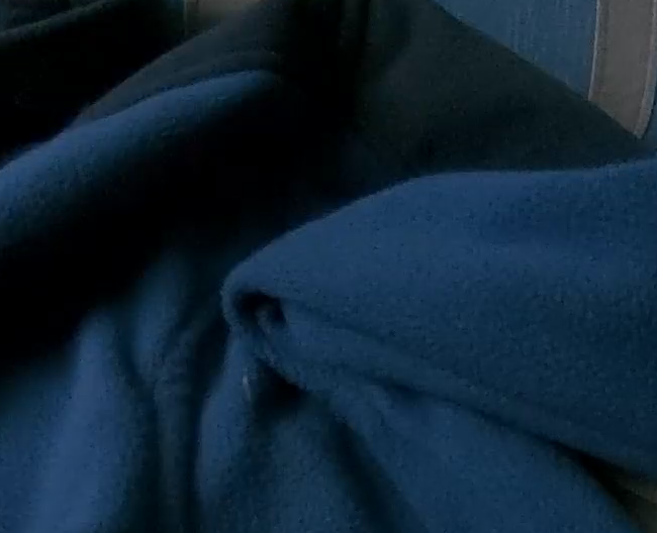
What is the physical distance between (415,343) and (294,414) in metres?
0.034

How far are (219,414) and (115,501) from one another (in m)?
0.034

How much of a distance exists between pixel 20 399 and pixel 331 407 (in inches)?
2.80

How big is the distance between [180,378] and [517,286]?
0.076 meters

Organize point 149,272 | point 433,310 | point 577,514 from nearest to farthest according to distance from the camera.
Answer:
1. point 577,514
2. point 433,310
3. point 149,272

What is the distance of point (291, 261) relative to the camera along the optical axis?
16.9 cm

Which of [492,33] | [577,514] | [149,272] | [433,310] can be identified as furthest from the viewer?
[492,33]

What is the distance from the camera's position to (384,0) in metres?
0.248

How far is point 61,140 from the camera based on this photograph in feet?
0.635

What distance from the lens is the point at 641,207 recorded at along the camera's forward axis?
0.131 meters

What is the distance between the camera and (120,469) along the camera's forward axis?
135mm

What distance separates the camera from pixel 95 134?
19.5cm

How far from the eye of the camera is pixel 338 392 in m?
0.161

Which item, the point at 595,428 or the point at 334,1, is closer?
the point at 595,428

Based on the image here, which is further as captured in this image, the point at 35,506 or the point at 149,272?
the point at 149,272

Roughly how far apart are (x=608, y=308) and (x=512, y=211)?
2.8 centimetres

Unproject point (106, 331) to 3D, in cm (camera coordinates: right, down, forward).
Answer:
(-5.3, 1.5, 17.4)

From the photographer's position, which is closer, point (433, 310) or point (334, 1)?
point (433, 310)

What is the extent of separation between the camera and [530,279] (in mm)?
135

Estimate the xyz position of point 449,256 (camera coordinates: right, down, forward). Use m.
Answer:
(0.024, -0.002, 0.147)

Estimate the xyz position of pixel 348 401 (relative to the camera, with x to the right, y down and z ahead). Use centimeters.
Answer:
(0.4, 2.9, 15.9)

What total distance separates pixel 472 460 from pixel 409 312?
0.102ft

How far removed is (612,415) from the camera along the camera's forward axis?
12.8 cm
